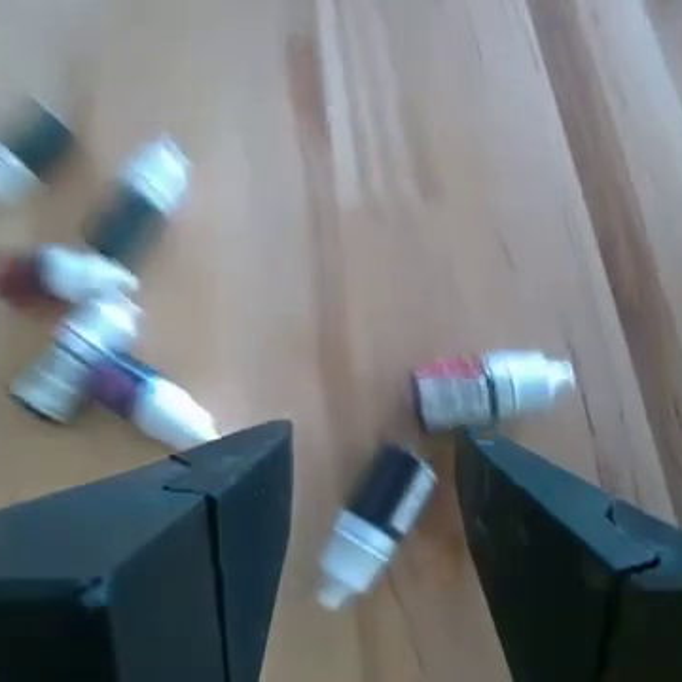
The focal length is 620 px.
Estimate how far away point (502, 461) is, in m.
0.088
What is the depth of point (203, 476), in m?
0.076
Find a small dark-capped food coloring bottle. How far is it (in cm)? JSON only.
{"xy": [95, 332], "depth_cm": 20.5}
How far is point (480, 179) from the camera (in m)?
0.227
